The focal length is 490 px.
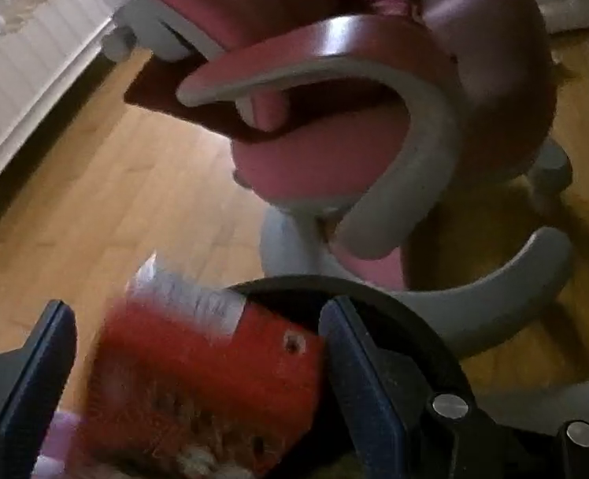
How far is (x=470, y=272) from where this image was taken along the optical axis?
2.668 ft

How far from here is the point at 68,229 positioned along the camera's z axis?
57.07 inches

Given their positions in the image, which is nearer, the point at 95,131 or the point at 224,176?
the point at 224,176

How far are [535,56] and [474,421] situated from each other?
0.501 m

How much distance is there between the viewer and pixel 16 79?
170.9 centimetres

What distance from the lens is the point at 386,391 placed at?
88 mm

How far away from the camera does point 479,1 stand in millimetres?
520

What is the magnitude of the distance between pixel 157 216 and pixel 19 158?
1221mm

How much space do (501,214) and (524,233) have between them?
0.062 m

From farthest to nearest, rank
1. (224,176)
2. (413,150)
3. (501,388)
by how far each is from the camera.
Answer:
(224,176)
(501,388)
(413,150)

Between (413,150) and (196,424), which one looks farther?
(413,150)

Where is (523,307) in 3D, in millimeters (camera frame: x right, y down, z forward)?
(314, 96, 608)

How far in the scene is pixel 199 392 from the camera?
0.092 m

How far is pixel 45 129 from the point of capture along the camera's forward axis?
6.971 feet

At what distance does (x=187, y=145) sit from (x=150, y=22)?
1.004 meters

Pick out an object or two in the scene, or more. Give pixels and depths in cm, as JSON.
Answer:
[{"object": "red drink carton", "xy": [198, 417], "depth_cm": 9.4}]

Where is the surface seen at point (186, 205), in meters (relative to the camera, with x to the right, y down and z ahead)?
(-0.290, -0.092, 1.286)

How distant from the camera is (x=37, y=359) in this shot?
0.085 m
